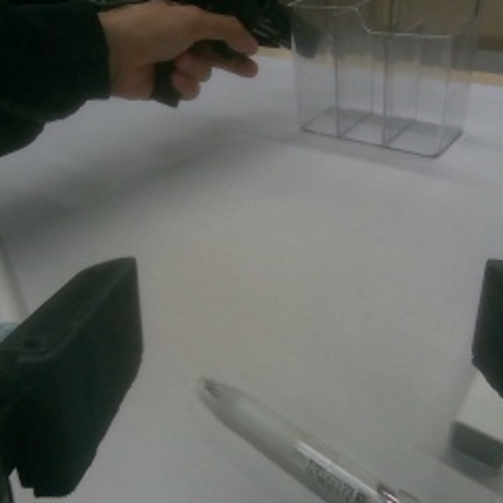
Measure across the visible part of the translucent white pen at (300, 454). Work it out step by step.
Real size ≈ 1.6 cm
Edge pixels: (289, 474), (311, 438)
Size in the image = √((311 − 289)² + (474 − 438)²) = 42 px
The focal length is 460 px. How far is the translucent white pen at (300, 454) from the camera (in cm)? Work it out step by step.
Depth = focal length × real size / size in the image = 460 × 1.6 / 42 = 17.5 cm
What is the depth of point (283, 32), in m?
0.361
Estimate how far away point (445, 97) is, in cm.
30.5
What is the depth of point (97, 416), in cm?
7.6
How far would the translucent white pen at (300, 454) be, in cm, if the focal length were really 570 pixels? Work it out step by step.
Depth = focal length × real size / size in the image = 570 × 1.6 / 42 = 21.7 cm
